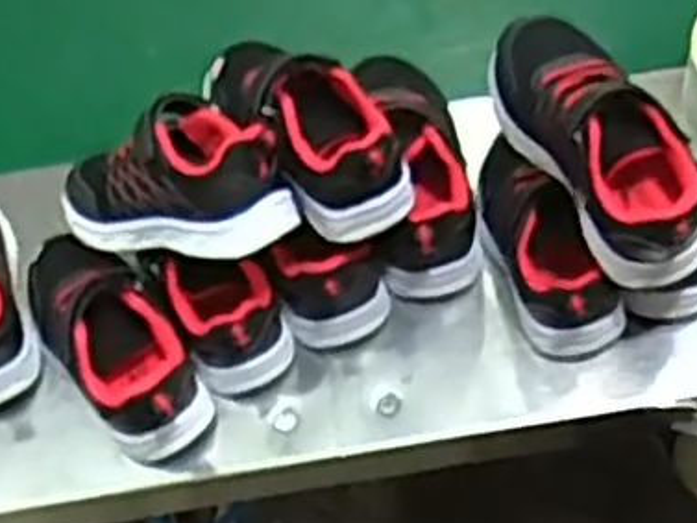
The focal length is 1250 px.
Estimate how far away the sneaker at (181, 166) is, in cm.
68.4
